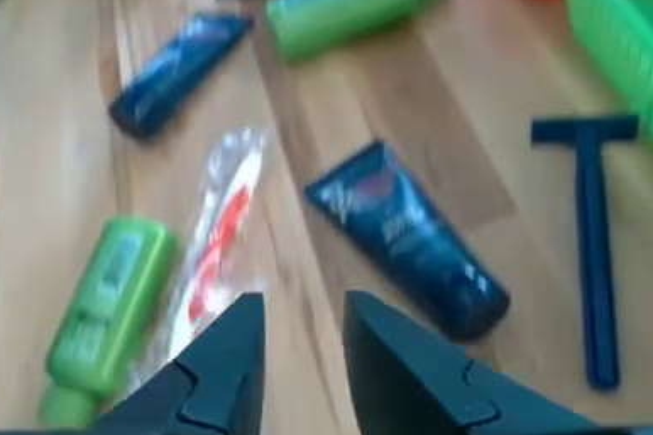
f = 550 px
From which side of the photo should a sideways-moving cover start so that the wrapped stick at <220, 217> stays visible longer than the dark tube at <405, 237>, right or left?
right

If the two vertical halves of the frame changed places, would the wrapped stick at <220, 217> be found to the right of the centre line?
yes

